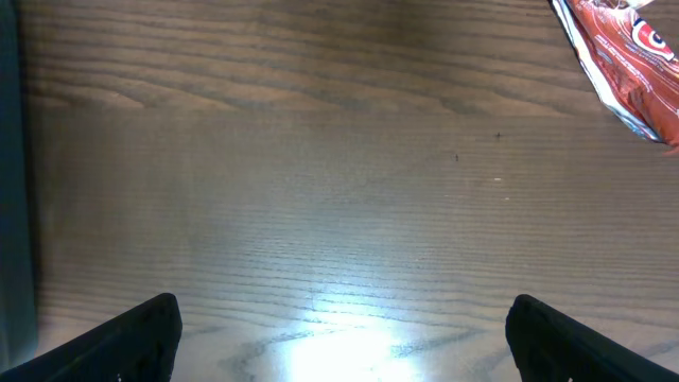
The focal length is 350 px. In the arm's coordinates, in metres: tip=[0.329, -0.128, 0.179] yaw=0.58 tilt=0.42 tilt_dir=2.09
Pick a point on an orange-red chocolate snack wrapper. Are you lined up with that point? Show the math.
Orange-red chocolate snack wrapper: at (626, 56)
Spot straight below the gripper: (333, 225)
Gap right in the image ≈ 0.232 m
Gap up in the image ≈ 0.139 m
Image right, in the arm's axes = (cos(yaw), sin(yaw)) = (cos(0.58), sin(0.58)) = (0.836, 0.548)
Image up, in the arm's axes = (-sin(yaw), cos(yaw)) = (-0.548, 0.836)
Move = gap right * image right + gap up * image up = 0.232 * (0.836, 0.548) + 0.139 * (-0.548, 0.836) = (0.118, 0.243) m
Goal = tip + move = (0.329, -0.128) + (0.118, 0.243) = (0.447, 0.115) m
Distance to move = sqrt(0.118^2 + 0.243^2) = 0.270 m
Lined up (within 0.02 m)? 0.270 >= 0.02, so no
